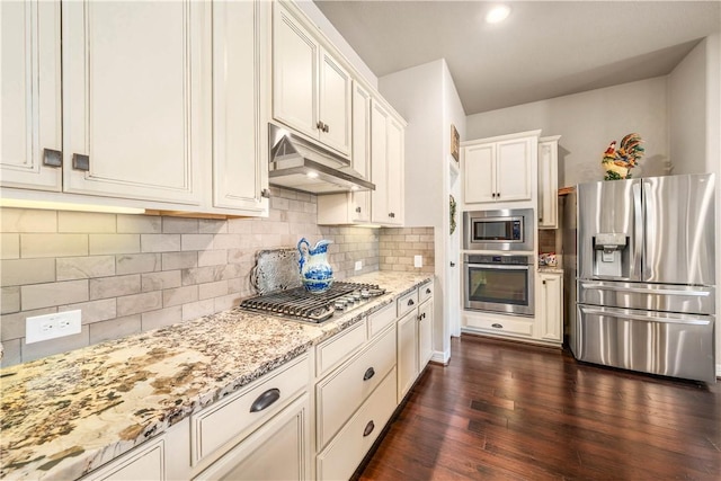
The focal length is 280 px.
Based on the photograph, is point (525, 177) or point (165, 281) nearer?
point (165, 281)

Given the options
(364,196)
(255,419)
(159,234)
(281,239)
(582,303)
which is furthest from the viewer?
(582,303)

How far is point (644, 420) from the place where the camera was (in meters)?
1.99

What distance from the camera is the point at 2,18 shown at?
621mm

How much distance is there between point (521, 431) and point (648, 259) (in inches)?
82.7

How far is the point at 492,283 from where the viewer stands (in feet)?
11.6

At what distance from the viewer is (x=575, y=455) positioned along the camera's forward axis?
1.68 m

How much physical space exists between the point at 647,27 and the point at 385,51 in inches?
91.2

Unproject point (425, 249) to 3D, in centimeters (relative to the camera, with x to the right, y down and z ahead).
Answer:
(67, 9, 290)

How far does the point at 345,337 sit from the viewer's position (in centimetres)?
131

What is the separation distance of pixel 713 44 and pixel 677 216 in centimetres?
165

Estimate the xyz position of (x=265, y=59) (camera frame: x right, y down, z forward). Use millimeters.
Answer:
(-440, -839, 1302)

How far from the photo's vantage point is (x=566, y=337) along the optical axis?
3.47m

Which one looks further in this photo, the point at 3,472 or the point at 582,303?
the point at 582,303

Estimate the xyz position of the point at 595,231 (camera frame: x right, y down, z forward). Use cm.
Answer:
(236, -9, 282)

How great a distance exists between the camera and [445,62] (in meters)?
2.93

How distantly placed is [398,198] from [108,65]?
7.69 feet

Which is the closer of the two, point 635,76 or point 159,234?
point 159,234

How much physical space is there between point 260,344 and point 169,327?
48 centimetres

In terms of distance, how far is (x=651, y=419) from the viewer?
200cm

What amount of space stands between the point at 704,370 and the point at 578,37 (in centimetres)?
318

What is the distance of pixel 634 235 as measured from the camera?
105 inches

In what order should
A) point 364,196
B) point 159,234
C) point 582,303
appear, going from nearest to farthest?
point 159,234
point 364,196
point 582,303
